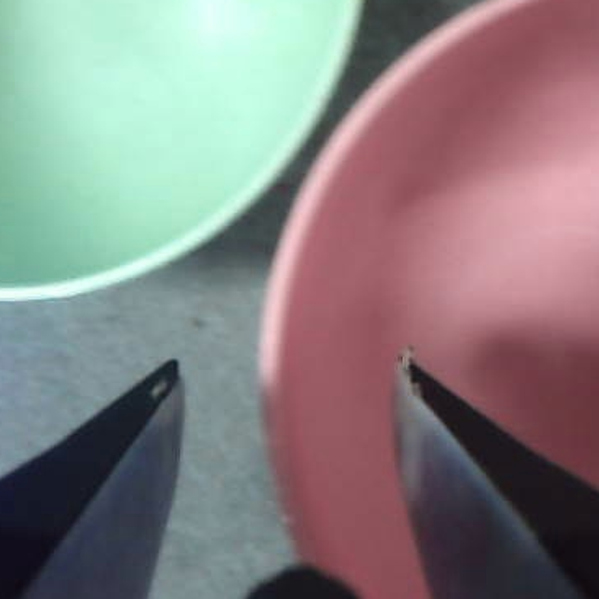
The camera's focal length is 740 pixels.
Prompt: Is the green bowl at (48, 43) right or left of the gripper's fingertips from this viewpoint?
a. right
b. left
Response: b. left

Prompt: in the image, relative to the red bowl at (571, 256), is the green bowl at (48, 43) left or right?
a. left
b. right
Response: a. left

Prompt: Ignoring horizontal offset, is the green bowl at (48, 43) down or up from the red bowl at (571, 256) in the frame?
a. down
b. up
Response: b. up

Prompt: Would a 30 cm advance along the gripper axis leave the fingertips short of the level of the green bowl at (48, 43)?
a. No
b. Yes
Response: a. No

